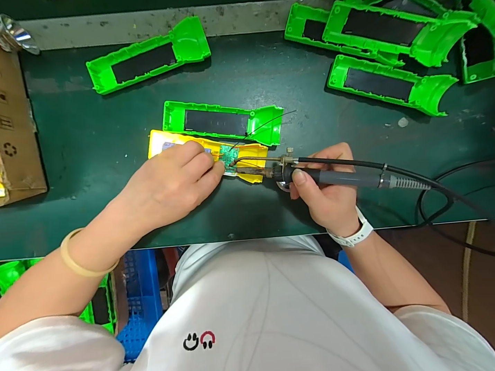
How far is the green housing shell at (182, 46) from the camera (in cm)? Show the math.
Edges: (90, 76), (205, 35)
Physical size across the line of sight ≈ 16.8 cm
Size in pixels = √((205 - 90)² + (76 - 35)²) = 122 px
Focal length ≈ 210 px
Depth = focal length · physical size / size in pixels = 210 · 16.8 / 122 = 28.9 cm
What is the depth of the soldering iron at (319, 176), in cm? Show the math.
Edges: (230, 164), (431, 187)
Physical size across the line of sight ≈ 22.9 cm
Size in pixels = √((431 - 230)² + (187 - 164)²) = 202 px
Depth = focal length · physical size / size in pixels = 210 · 22.9 / 202 = 23.8 cm
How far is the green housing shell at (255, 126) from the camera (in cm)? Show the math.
Edges: (163, 115), (280, 127)
Physical size across the line of sight ≈ 16.7 cm
Size in pixels = √((280 - 163)² + (127 - 115)²) = 118 px
Depth = focal length · physical size / size in pixels = 210 · 16.7 / 118 = 29.7 cm
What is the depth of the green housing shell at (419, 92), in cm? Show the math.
Edges: (332, 65), (442, 96)
Physical size across the line of sight ≈ 16.0 cm
Size in pixels = √((442 - 332)² + (96 - 65)²) = 114 px
Depth = focal length · physical size / size in pixels = 210 · 16.0 / 114 = 29.5 cm
